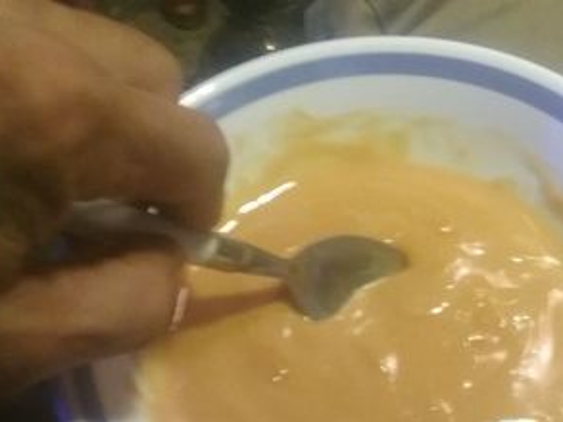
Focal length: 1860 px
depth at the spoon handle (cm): 45
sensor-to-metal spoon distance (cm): 47
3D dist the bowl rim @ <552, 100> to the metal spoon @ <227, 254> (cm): 10
